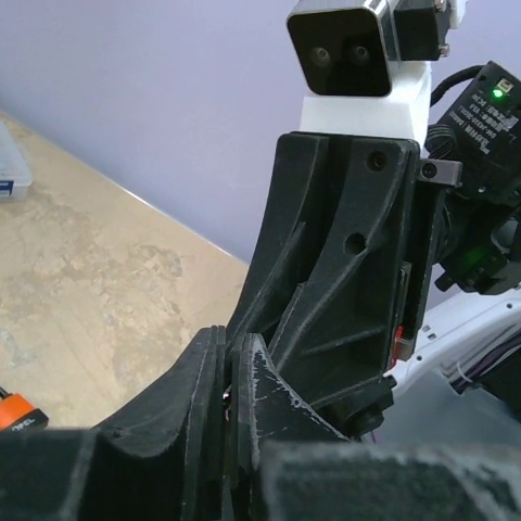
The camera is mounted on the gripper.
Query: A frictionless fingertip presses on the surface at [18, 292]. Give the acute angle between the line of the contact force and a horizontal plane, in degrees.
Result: Roughly 90 degrees.
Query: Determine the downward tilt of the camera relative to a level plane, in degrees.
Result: Roughly 34 degrees.
